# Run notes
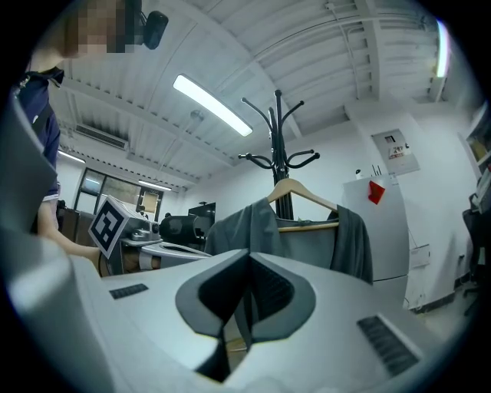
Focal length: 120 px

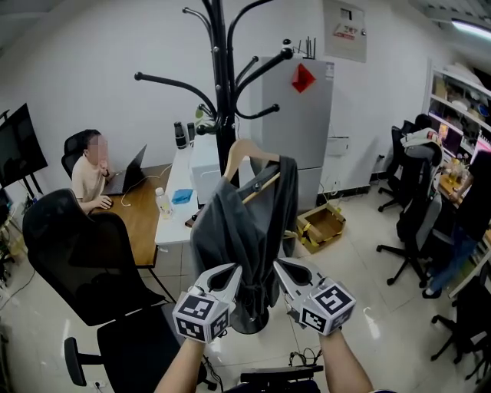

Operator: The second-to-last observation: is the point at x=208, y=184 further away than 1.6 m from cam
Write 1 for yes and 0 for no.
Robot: 1
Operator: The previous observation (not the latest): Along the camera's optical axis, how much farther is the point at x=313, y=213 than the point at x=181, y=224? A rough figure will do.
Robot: 0.7 m
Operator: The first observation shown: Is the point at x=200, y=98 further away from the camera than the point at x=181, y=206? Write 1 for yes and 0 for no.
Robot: 0
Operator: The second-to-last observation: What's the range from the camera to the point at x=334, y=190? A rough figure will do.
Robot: 1.3 m
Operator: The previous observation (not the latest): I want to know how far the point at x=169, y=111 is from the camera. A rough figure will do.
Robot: 1.4 m
